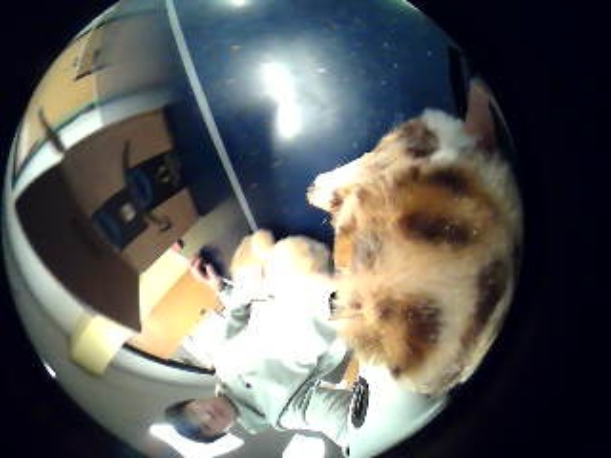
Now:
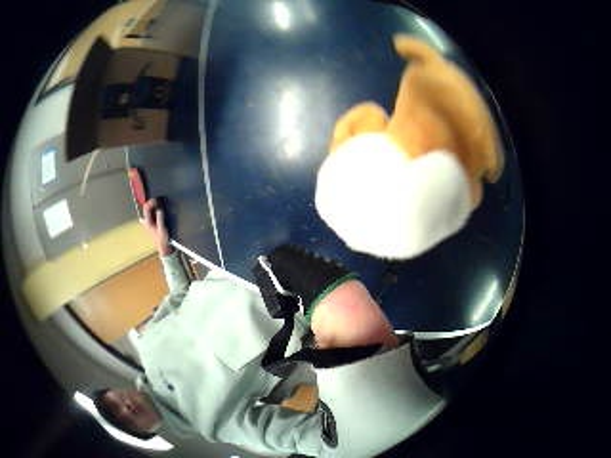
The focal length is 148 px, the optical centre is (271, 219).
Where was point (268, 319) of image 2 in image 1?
[328, 327]
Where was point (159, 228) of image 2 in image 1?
[211, 276]
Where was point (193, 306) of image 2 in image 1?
[266, 326]
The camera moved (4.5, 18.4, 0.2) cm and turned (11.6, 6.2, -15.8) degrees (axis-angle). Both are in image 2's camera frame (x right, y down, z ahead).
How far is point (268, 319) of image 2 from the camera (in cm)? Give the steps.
In image 1: (328, 327)
Lens distortion: too large to triangulate
Depth: about 29.1 cm
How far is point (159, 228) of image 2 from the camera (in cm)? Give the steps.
In image 1: (211, 276)
Lens distortion: too large to triangulate
Depth: about 38.9 cm
